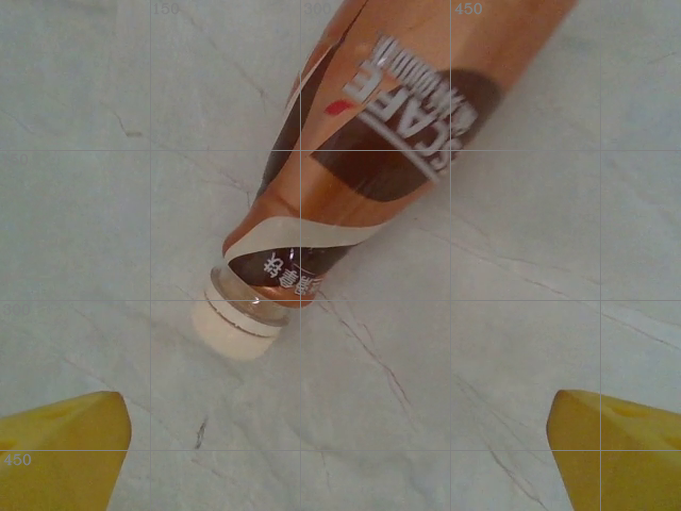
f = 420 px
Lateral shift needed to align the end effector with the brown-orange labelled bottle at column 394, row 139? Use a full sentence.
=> The left-right offset of the brown-orange labelled bottle at column 394, row 139 with respect to the end effector is 1.5 cm right.
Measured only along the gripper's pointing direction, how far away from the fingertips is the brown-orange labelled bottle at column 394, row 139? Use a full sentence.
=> The gripper's remaining advance to be level with the brown-orange labelled bottle at column 394, row 139 is 4.6 cm.
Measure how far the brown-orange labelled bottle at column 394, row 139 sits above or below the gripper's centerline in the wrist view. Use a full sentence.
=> The vertical component of the brown-orange labelled bottle at column 394, row 139's offset from the gripper axis, in the wrist image, is 5.1 cm up.
